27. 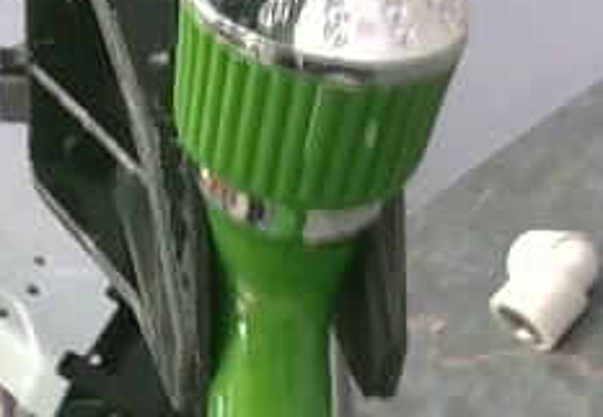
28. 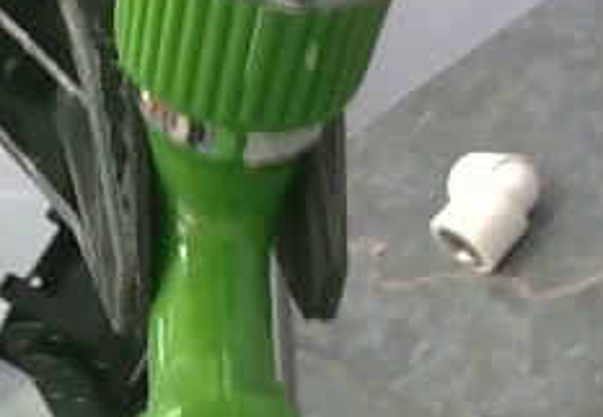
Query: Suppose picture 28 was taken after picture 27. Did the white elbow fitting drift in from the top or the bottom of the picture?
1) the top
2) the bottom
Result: 2
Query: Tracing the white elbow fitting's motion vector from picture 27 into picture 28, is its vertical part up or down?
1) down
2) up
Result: 2
